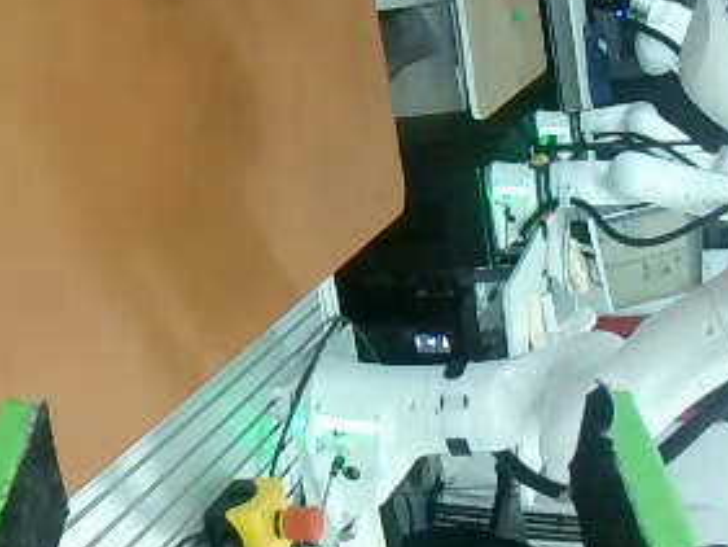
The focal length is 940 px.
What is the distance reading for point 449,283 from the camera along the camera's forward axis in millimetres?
2294

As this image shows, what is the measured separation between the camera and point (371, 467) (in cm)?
113.7

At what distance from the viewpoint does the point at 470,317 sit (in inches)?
92.09

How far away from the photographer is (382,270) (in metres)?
2.342

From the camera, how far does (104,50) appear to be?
2.039 ft

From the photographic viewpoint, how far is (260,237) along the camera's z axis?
846 mm

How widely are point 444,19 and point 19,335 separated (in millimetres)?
2000

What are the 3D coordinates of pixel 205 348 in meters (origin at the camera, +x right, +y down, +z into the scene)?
(-0.125, 0.061, 0.741)

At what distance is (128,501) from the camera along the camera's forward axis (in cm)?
77.7

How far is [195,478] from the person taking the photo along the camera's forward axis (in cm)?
88.4

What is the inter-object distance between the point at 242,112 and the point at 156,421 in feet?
0.978

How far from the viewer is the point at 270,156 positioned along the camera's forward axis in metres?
0.870

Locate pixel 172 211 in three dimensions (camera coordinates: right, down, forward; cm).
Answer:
(-14.4, -4.6, 69.8)

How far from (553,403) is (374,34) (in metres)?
0.523

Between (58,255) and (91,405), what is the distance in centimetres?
10.2

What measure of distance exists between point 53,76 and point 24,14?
4.5 centimetres

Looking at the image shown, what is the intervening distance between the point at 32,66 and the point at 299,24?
0.446m

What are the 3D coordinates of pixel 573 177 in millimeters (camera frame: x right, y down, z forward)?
(582, -257, 2550)
